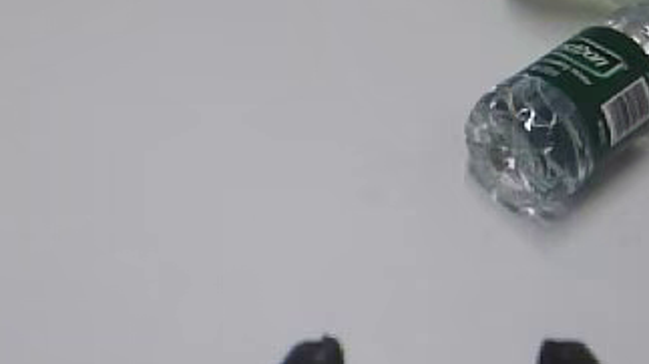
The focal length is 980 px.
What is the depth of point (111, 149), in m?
0.475
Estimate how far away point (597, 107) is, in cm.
43.4
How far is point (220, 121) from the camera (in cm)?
49.1
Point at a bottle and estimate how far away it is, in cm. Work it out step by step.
Position in the image: (589, 99)
Edge pixels: (566, 41), (646, 136)
Size in the image = sqrt((646 - 566)^2 + (136 - 41)^2) = 124 px
Real size: about 5.9 cm
Distance = focal length * real size / size in the image = 980 * 5.9 / 124 = 46.6 cm
